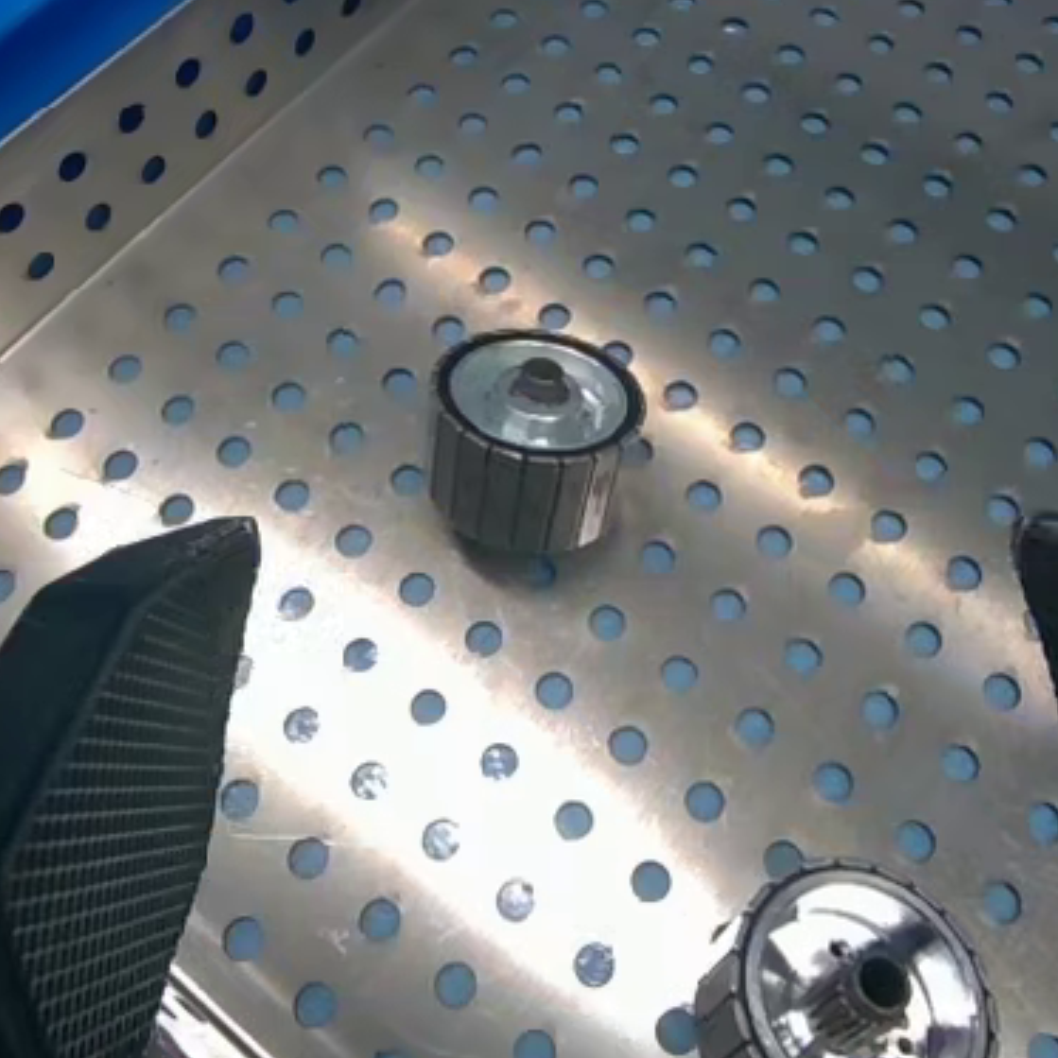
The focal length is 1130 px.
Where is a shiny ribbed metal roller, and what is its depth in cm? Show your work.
Position in the image: (540, 412)
Endpoints: (537, 333), (537, 551)
Apparent size = 551 − 333 = 218 px
Actual size ≈ 4.1 cm
Depth = focal length × actual size ÷ apparent size = 1130 × 4.1 ÷ 218 = 21.3 cm
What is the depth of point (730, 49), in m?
0.283
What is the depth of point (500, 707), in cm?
20.5
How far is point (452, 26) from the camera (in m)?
0.283
